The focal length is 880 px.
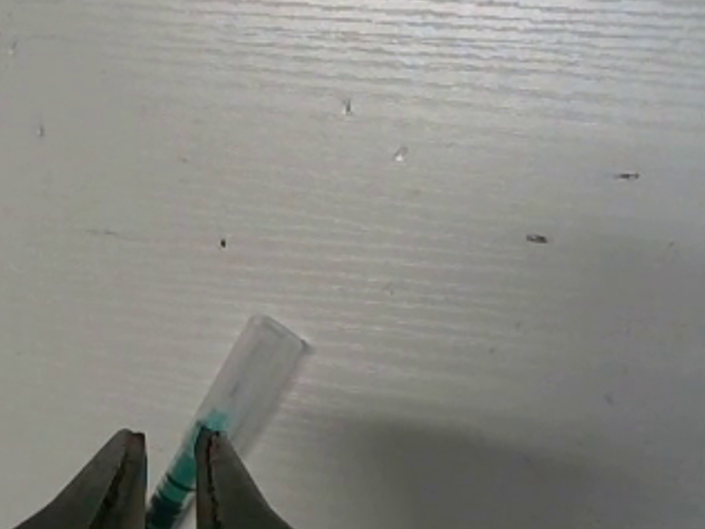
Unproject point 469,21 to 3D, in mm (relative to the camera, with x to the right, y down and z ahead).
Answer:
(24, -51, 199)

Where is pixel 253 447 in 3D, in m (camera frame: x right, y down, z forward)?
(-0.026, 0.047, 0.223)

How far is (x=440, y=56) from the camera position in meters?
0.201

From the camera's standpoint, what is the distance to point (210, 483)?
0.116 m

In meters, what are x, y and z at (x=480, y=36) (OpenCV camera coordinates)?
(0.026, -0.048, 0.199)

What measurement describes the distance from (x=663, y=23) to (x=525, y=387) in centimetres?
8.0

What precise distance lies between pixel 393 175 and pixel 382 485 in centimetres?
7.6

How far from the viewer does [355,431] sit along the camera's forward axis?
21.7 cm

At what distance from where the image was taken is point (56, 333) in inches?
9.14

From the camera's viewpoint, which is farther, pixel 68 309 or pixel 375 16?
pixel 68 309

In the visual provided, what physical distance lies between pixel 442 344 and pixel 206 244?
63 millimetres

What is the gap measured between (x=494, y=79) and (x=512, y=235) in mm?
34

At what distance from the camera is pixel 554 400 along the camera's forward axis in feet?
0.674

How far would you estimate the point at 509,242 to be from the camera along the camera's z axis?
0.203m

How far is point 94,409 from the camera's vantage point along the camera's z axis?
233 millimetres

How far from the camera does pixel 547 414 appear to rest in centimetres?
20.6

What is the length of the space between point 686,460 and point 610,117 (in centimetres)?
7.6

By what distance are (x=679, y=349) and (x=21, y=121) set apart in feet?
0.554

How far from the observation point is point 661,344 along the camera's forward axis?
0.654 feet

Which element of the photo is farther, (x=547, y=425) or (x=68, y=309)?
(x=68, y=309)
